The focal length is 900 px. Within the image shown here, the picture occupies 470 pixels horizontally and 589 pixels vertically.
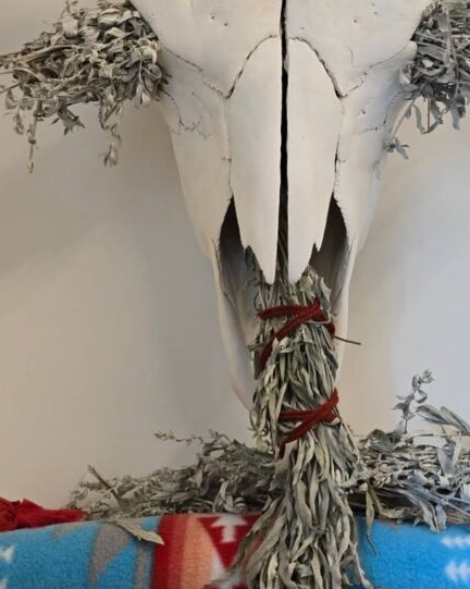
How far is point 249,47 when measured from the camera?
67 cm

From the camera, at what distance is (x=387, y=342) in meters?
0.91

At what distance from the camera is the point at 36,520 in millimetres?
754

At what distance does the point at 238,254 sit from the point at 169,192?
280 mm

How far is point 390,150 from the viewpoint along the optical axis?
74 centimetres

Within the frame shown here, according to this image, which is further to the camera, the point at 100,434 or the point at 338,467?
the point at 100,434

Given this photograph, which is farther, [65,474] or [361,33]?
[65,474]

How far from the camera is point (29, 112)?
3.33ft

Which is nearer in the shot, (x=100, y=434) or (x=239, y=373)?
(x=239, y=373)

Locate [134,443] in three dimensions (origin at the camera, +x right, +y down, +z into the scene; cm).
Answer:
(-10, 15, 91)

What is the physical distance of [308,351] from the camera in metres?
0.65

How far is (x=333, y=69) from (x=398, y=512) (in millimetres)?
329

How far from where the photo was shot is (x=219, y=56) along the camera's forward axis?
68cm

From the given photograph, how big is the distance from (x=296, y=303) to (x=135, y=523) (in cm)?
19

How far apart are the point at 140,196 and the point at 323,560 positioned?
0.51m

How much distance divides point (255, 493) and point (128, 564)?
0.12m

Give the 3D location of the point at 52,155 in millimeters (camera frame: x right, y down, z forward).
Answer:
(-203, -156, 1010)

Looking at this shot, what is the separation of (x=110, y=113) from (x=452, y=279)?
410mm

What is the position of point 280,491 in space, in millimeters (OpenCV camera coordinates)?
(31, 134, 632)

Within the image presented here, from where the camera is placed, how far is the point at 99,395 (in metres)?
0.93

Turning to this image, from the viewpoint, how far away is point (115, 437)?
0.91 m
